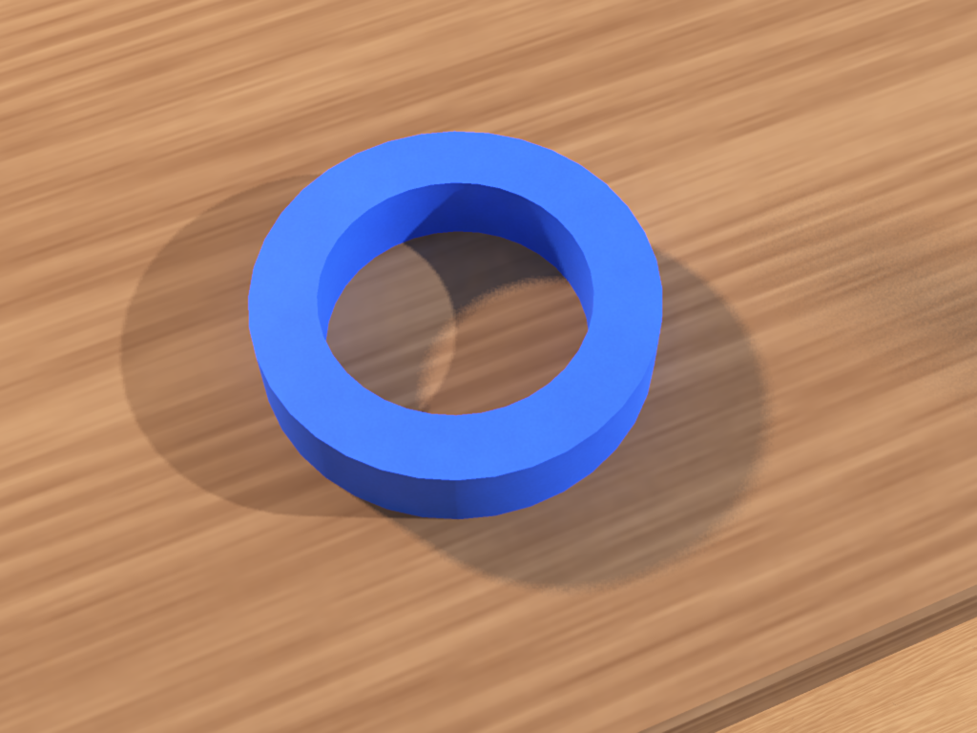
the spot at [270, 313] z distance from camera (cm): 40.5
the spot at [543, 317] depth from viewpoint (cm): 43.2
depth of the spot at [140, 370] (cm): 42.4
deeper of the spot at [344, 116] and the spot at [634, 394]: spot at [344, 116]
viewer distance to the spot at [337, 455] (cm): 38.7
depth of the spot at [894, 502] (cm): 40.2
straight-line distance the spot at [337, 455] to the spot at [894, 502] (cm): 15.0
